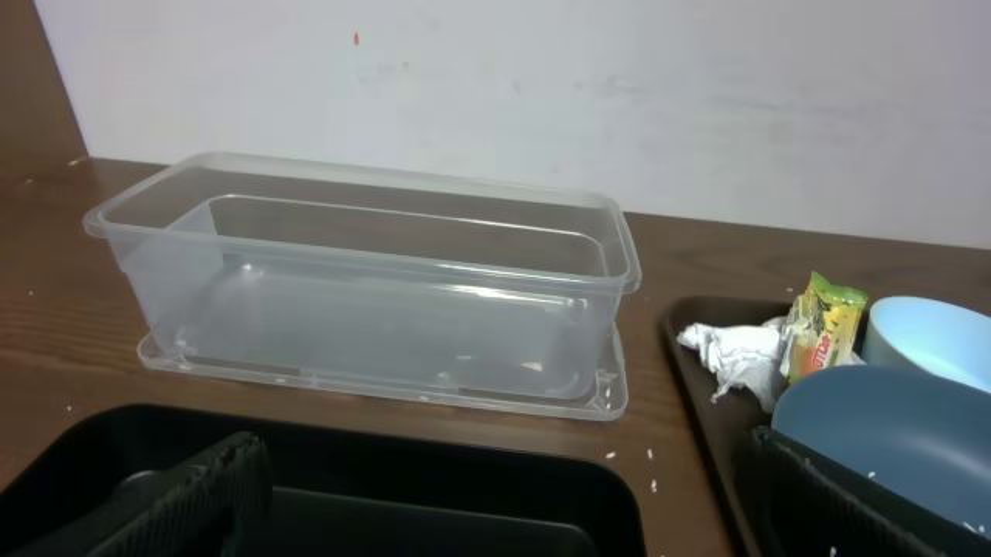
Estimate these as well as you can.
Q1. Looking through the gripper camera, what's the vertical distance between the gripper's aim line and the black tray seen at (466, 466) (centimetres)?
A1. 12.0 cm down

Q2. How much reach is still needed along the approach axis to get level with the black tray seen at (466, 466) (centimetres)?
A2. 11.2 cm

Q3. How much lateral travel brings the tool tip in line with the black tray seen at (466, 466) (centimetres)?
A3. 1.5 cm left

